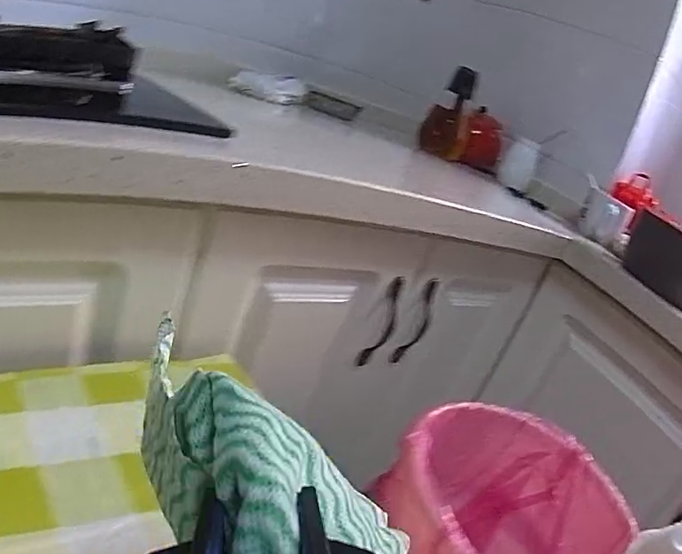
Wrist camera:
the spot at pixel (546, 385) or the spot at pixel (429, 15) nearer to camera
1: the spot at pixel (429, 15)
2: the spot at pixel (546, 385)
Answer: 2
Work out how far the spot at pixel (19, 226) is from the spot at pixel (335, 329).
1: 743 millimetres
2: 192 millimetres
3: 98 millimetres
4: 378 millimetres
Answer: 4
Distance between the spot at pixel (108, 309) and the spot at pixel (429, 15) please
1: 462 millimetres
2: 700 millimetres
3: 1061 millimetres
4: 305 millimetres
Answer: 3
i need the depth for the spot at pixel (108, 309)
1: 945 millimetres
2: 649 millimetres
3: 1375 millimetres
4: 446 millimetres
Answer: 4
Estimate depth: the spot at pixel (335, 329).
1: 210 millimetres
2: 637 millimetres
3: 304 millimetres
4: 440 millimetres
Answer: 2
